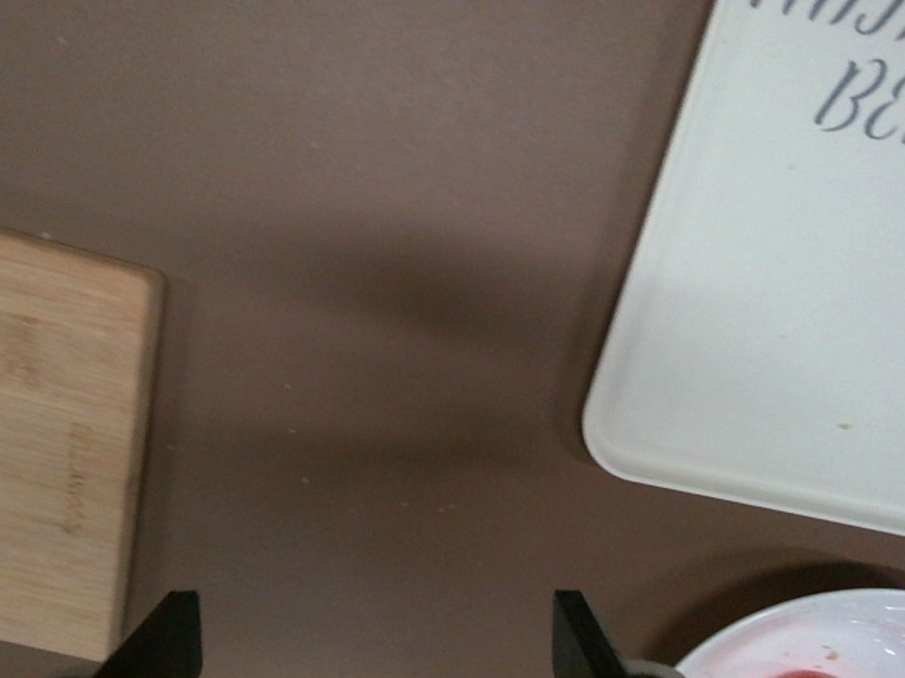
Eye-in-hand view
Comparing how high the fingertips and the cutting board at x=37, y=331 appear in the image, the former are lower.
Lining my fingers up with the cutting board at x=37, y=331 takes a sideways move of 17.2 cm to the left.
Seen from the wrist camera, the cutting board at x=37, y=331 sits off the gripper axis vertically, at 7.3 cm up.
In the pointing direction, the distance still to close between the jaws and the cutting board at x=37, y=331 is 12.9 cm.
